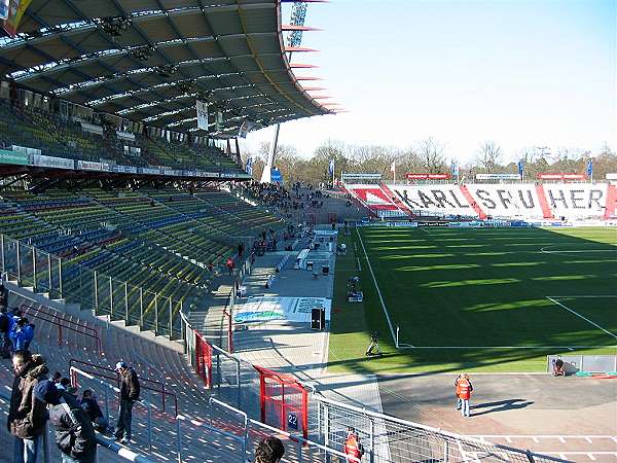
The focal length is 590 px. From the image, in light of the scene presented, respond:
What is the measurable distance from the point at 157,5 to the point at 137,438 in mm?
19695

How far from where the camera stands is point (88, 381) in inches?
504

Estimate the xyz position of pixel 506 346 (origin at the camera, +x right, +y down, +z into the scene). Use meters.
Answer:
(7.63, 4.42, 22.81)

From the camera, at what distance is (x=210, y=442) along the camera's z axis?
452 inches

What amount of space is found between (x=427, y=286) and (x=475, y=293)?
325 centimetres

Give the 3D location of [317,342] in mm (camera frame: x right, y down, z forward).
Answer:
(347, 4393, 23516)

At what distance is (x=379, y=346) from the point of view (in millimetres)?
22891

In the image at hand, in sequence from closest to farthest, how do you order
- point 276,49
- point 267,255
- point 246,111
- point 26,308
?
point 26,308, point 276,49, point 267,255, point 246,111

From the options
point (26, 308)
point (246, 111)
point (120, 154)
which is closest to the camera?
point (26, 308)

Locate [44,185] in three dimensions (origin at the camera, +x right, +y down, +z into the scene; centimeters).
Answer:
(-1460, -253, 3275)

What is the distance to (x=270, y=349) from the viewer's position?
22.3m

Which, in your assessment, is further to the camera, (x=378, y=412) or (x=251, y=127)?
(x=251, y=127)

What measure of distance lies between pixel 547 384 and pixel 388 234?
5034cm

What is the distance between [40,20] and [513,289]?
1081 inches

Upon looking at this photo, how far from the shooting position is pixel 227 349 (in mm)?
22094

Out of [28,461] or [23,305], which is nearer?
[28,461]

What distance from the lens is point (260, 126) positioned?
6675 cm

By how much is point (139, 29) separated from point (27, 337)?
1953cm

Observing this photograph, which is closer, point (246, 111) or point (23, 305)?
point (23, 305)

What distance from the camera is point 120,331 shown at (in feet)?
61.3

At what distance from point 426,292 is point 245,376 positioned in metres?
17.5

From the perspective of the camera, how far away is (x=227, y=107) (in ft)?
172

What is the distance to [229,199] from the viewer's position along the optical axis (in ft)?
216
